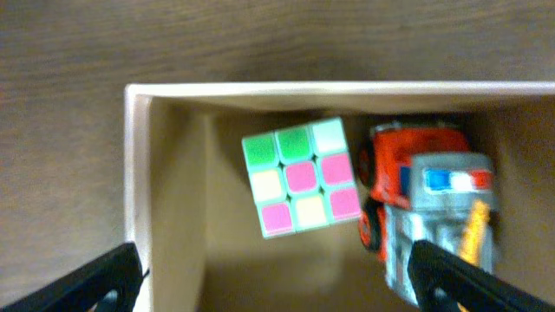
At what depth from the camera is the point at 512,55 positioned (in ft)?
0.676

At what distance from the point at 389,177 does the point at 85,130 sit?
0.231 metres

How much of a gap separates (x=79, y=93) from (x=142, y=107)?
15.2 cm

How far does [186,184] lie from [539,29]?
0.274 meters

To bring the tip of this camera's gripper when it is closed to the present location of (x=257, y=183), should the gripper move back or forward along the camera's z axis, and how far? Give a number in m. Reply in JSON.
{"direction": "forward", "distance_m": 0.065}

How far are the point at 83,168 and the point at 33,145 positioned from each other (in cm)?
4.7

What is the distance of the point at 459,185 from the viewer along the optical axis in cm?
14.0

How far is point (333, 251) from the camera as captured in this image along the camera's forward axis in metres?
0.215

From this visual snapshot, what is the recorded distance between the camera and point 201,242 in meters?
0.212

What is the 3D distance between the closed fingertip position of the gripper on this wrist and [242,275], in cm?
14.0

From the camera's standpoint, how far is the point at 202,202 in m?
0.212

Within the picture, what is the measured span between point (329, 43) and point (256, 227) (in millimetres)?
152

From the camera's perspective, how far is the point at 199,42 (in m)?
0.219

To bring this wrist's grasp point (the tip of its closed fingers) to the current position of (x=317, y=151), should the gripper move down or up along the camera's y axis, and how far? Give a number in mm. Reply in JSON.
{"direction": "up", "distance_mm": 37}

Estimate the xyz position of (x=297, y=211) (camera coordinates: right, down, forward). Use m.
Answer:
(0.010, 0.031, 0.159)

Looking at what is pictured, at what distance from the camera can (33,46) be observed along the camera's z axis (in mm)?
227

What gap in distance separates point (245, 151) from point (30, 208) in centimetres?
20.3

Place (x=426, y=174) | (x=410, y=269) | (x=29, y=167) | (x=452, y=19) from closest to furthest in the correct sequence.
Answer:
1. (x=410, y=269)
2. (x=426, y=174)
3. (x=452, y=19)
4. (x=29, y=167)

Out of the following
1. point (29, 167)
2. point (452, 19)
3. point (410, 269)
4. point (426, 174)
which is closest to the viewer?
point (410, 269)

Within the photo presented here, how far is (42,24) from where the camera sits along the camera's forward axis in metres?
0.226

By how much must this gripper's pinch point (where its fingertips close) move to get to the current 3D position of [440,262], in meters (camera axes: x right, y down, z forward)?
(0.046, -0.004, -0.017)

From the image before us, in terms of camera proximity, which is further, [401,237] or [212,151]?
[212,151]

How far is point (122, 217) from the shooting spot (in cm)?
22.5

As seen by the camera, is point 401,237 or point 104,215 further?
point 104,215

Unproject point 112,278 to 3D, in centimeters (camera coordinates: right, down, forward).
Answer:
(-4.8, 3.5, 7.9)

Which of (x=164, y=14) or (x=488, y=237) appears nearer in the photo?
(x=488, y=237)

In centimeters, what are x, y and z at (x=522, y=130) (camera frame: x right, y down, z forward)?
(12.4, -1.4, 14.2)
